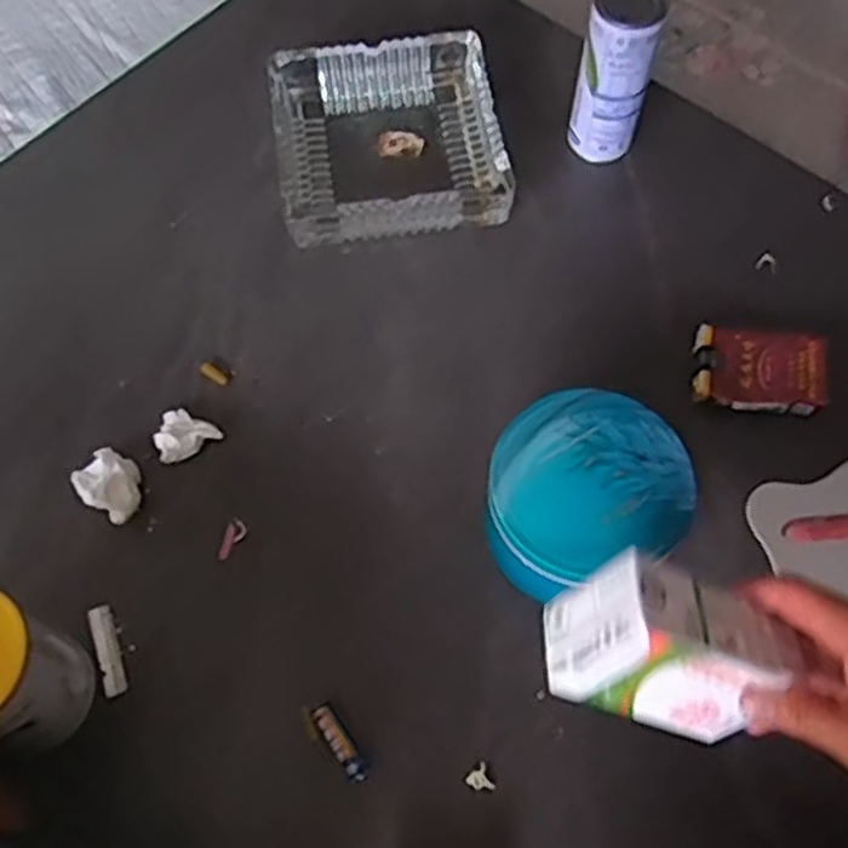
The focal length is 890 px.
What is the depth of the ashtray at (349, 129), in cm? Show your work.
Opposite edges: (275, 151), (499, 124)
True size ≈ 18.0 cm
Size in the image = √((499 - 275)² + (151 - 124)²) = 226 px
Distance = focal length · true size / size in the image = 890 · 18.0 / 226 = 70.9 cm
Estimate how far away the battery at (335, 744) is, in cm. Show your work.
Opposite edges: (314, 706), (363, 780)
True size ≈ 5.3 cm
Size in the image = √((363 - 314)² + (780 - 706)²) = 89 px
Distance = focal length · true size / size in the image = 890 · 5.3 / 89 = 53.0 cm
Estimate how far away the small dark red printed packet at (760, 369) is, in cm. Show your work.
Opposite edges: (692, 354), (827, 366)
True size ≈ 9.5 cm
Size in the image = √((827 - 692)² + (366 - 354)²) = 136 px
Distance = focal length · true size / size in the image = 890 · 9.5 / 136 = 62.2 cm
